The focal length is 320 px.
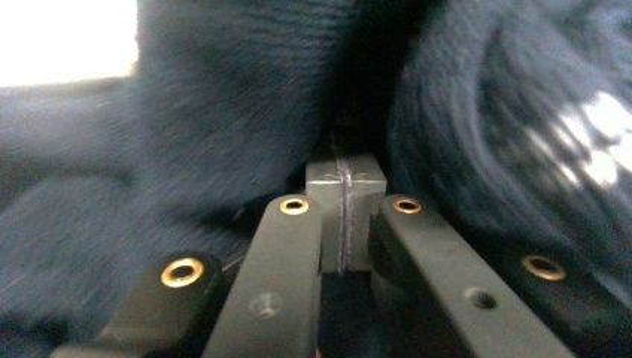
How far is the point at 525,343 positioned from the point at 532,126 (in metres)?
0.043

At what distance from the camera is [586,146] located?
0.060 meters

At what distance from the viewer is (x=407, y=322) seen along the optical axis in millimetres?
67

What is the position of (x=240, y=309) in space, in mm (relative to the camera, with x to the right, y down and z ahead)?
(-12, 21, 51)

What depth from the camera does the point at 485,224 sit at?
75mm

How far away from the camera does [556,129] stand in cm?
6.3

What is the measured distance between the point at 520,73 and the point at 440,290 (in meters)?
0.048

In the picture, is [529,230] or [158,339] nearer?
[158,339]

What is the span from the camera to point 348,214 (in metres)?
0.092

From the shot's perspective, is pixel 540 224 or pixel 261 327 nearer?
pixel 261 327

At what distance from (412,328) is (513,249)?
0.027m

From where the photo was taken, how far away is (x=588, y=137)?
6.0 cm

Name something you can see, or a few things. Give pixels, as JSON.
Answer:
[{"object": "navy knit", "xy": [225, 105]}]

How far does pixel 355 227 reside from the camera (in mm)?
93

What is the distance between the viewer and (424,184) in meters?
0.091

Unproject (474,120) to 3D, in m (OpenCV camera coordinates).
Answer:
(0.038, -0.014, 0.075)

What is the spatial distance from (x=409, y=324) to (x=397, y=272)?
0.011 meters
